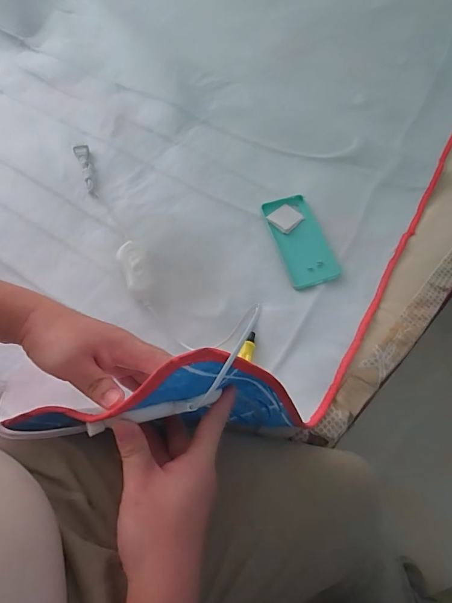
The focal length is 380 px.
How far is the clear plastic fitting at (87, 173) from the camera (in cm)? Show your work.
Edges: (78, 145), (96, 196)
True size ≈ 9.2 cm
Size in pixels = √((96 - 78)² + (196 - 145)²) = 54 px
Distance from the camera = focal length × true size / size in pixels = 380 × 9.2 / 54 = 64.7 cm
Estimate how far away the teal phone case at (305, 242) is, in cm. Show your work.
Edges: (284, 198), (320, 284)
True size ≈ 14.5 cm
Size in pixels = √((320 - 284)² + (284 - 198)²) = 93 px
Distance from the camera = focal length × true size / size in pixels = 380 × 14.5 / 93 = 59.2 cm
